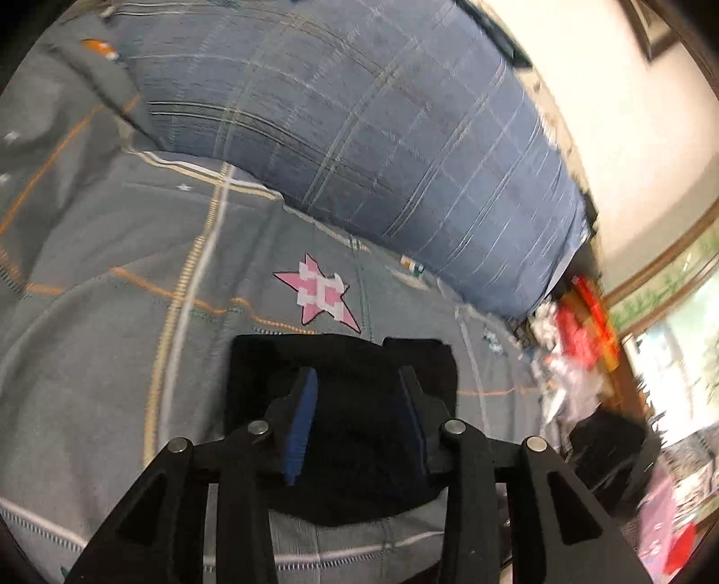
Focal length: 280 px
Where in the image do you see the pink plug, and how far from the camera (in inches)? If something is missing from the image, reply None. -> None
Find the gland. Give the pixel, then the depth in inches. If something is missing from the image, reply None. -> None
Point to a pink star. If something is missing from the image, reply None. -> (x=321, y=292)
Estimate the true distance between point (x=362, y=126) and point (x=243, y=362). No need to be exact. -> About 13 inches.
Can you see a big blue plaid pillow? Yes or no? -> Yes.
